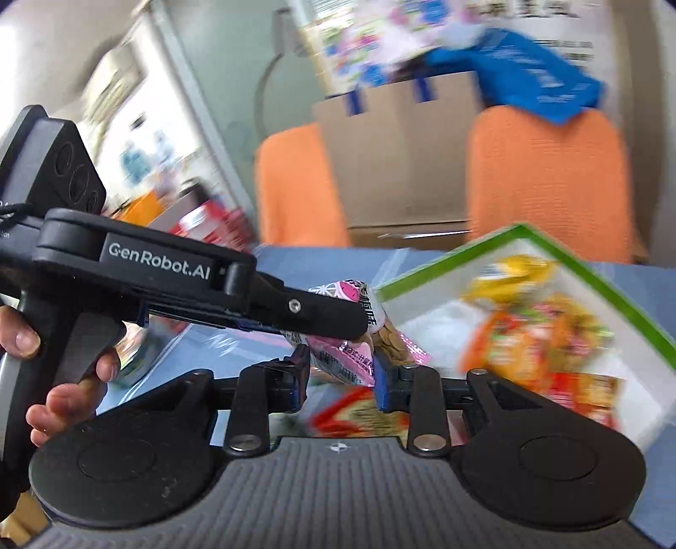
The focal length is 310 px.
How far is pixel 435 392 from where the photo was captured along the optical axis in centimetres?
7.5

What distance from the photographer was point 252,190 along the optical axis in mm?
1390

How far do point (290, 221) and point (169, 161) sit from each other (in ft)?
3.490

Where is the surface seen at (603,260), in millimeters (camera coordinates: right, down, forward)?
(537, -22, 471)

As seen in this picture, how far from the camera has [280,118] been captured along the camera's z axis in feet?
3.585

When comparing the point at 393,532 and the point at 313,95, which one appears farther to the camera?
the point at 313,95

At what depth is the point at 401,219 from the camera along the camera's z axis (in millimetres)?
828

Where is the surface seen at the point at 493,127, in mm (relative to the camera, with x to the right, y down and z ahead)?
(297, -279, 508)

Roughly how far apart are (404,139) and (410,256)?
0.372 meters

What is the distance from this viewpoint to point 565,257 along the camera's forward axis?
0.272 m

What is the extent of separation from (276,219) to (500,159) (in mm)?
741

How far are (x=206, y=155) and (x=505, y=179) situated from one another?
1.353m

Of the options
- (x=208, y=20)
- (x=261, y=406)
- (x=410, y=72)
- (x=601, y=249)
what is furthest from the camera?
(x=208, y=20)

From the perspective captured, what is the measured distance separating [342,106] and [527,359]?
698 mm

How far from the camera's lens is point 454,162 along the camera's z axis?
67.1 cm

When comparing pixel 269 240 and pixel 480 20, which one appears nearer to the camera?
pixel 480 20

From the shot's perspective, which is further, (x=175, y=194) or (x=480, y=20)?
(x=175, y=194)

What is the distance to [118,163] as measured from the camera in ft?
5.924

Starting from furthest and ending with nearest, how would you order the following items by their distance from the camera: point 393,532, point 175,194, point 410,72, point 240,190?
point 175,194, point 240,190, point 410,72, point 393,532

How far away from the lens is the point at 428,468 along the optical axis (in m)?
0.048

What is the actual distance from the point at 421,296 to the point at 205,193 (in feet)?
4.956

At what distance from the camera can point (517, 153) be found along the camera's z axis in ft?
1.657

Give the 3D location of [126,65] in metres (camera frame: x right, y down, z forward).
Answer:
(-1.109, -1.061, 1.052)
